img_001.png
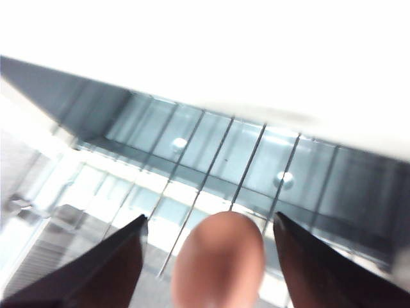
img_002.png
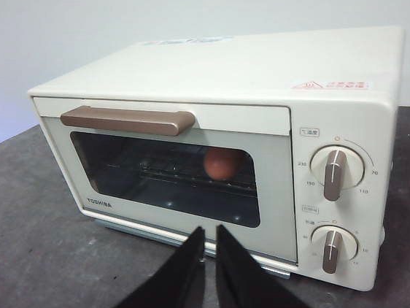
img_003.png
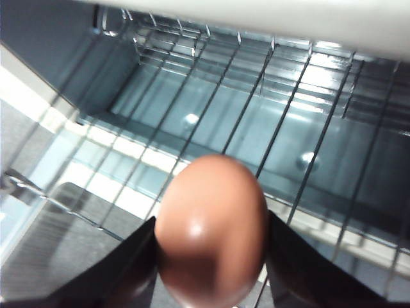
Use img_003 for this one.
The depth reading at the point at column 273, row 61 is 0.237 m.
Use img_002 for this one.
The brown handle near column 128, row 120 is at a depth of 0.274 m.
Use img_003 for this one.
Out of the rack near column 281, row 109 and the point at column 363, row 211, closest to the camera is the point at column 363, row 211.
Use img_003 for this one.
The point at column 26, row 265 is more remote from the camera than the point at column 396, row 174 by 0.054 m.
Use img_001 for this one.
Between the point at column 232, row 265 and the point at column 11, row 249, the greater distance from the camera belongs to the point at column 11, row 249.
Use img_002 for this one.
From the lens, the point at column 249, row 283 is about 0.080 m away.
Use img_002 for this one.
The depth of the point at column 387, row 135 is 0.208 m.
